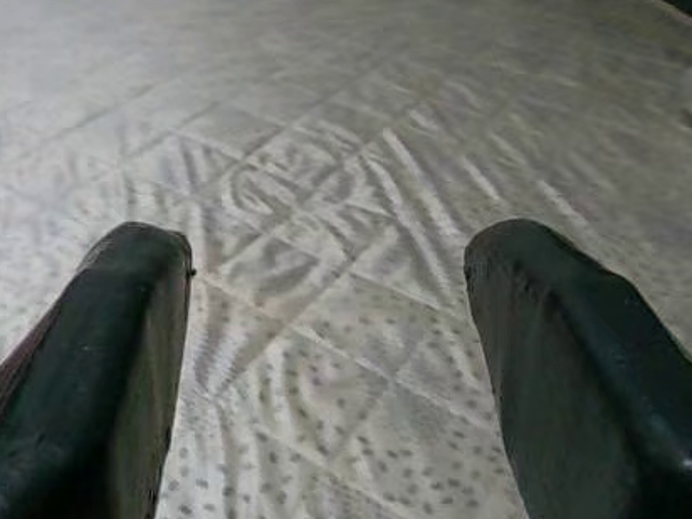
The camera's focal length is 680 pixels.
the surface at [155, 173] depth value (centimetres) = 71.0
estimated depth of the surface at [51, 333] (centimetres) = 6.7
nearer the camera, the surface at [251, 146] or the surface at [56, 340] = surface at [56, 340]
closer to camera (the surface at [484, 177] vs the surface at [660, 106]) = surface at [484, 177]
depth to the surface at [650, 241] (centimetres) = 73.6
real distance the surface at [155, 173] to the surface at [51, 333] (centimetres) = 67.3
